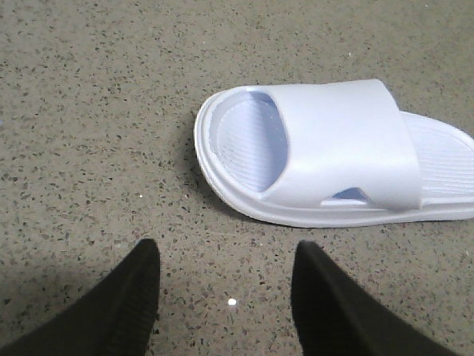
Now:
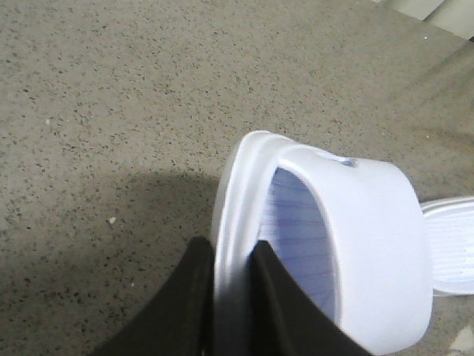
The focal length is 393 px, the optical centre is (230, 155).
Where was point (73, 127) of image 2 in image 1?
[171, 37]
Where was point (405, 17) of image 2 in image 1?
out of view
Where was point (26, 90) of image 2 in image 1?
[137, 5]
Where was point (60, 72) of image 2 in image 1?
out of view
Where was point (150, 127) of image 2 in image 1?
[238, 50]
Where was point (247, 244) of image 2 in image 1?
moved
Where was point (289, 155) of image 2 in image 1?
moved
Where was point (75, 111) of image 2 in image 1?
[175, 26]
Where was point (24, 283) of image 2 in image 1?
[115, 137]
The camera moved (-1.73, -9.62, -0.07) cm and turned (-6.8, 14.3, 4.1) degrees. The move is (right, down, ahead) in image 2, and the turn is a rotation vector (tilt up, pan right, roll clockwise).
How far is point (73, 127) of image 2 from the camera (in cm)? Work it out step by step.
Match in image 1: (171, 37)
Lens distortion: small
Without the rotation = (171, 37) rotated by (6.8, -14.3, -4.1) degrees = (48, -19)
Parallax in y = -19 - 127 = -146 px
Pixels from centre = -19 - 155 = -174 px
Depth = (focal length · move down - pixels from centre · move ahead) / parallax = (393 · (-9.62) - (-174) · (-0.07)) / (-146) = (-3780.66 - 12.18) / (-146) = -3792.84 / (-146) = 26.0 cm
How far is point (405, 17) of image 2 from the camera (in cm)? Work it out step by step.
Match in image 1: out of view, so can't triangulate
Estimated depth ≈ 68.7 cm
